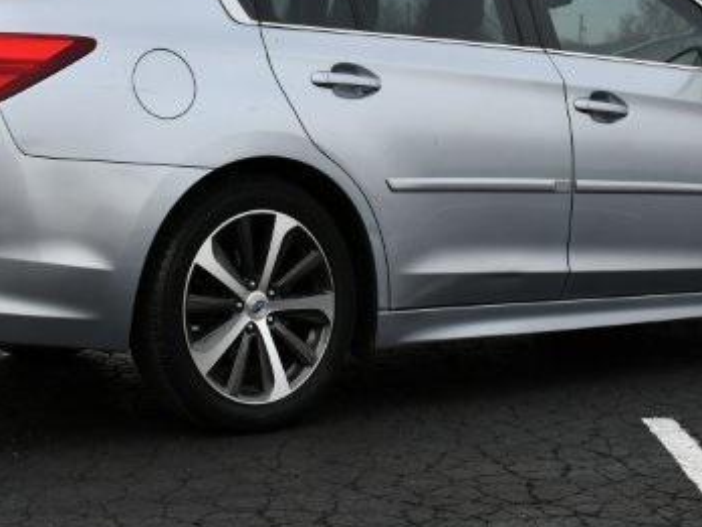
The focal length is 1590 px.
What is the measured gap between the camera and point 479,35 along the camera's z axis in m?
5.33

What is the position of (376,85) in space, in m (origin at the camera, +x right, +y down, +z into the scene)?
(0.08, -0.56, 4.97)

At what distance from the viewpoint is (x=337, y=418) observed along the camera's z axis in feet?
17.2

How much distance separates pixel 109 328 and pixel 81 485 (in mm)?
459

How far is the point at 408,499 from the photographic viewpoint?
4.27m

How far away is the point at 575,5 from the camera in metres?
5.61

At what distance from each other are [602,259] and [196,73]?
5.46 ft

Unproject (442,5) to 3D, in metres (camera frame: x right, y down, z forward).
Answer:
(0.31, -0.86, 5.30)

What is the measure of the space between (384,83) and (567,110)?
74cm

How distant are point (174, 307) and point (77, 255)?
1.11 ft

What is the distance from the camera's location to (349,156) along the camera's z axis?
4885mm

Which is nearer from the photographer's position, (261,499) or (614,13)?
(261,499)

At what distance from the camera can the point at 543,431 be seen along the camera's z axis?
5.03m

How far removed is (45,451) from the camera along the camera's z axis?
4.86 meters

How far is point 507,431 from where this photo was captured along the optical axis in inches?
198

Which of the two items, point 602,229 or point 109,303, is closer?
point 109,303

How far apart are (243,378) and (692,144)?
1914 mm

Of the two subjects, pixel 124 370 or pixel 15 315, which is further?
pixel 124 370

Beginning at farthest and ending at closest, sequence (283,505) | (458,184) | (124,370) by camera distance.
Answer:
(124,370) → (458,184) → (283,505)

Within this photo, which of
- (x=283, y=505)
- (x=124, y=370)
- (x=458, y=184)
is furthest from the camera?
(x=124, y=370)

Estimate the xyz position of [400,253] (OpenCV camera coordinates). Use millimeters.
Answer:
(156, -32, 5032)

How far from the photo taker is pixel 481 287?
17.2ft

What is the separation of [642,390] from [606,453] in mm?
959
